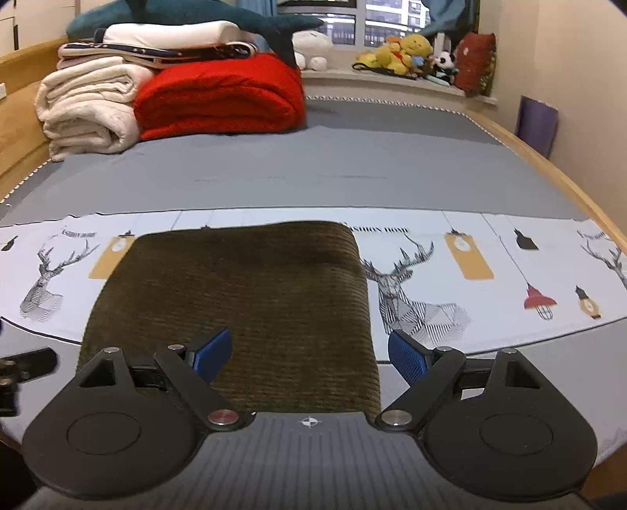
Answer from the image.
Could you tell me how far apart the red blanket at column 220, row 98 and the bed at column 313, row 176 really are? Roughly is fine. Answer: Estimated: 44cm.
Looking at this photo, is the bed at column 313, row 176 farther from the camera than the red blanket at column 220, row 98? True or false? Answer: False.
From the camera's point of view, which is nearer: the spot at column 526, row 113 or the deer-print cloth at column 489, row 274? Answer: The deer-print cloth at column 489, row 274 is closer.
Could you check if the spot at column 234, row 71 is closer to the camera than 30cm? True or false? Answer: False.
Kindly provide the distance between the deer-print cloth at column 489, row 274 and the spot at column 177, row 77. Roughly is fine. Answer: Somewhere around 99cm.
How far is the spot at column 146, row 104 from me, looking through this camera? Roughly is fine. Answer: 77cm or so.
